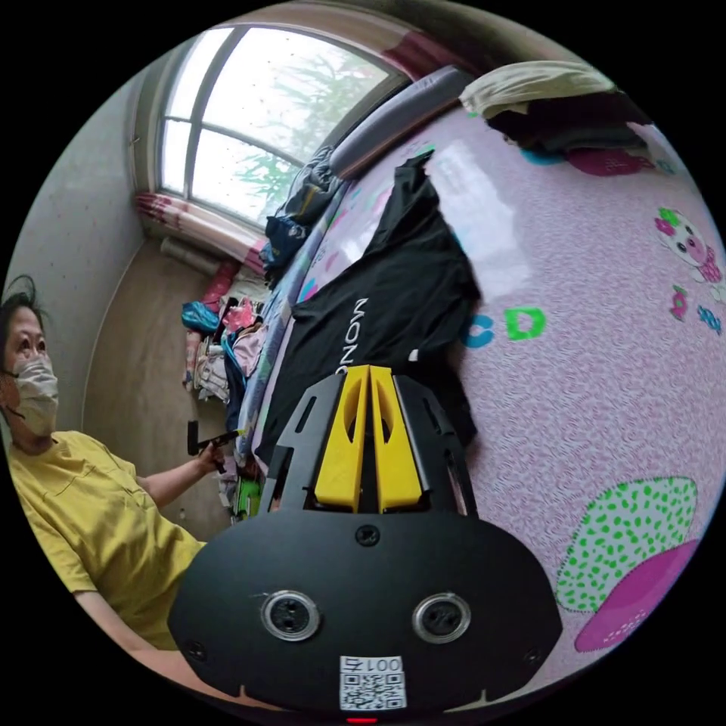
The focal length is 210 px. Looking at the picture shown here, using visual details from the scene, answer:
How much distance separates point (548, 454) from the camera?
0.134m

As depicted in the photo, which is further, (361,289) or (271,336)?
(271,336)

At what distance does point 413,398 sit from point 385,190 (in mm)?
857

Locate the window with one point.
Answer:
(265, 128)

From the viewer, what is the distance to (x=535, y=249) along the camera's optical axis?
7.37 inches

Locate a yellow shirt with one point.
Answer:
(91, 514)

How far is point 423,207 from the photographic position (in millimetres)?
375

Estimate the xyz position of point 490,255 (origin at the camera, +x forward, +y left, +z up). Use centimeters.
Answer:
(24.0, -17.3, 16.2)

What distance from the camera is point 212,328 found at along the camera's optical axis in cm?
190.9

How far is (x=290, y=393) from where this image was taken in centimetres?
59.3

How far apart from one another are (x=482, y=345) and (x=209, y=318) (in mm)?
2533

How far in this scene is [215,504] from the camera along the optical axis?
2109mm

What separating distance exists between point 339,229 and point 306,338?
1.916ft

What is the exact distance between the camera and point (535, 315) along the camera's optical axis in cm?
17.6

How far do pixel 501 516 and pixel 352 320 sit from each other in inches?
16.21

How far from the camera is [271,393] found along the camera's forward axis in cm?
78.2

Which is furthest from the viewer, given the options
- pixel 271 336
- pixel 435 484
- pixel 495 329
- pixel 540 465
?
pixel 271 336

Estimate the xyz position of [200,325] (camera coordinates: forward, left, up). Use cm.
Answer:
(185.7, 178.1, 50.0)

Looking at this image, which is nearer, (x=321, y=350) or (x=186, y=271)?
(x=321, y=350)
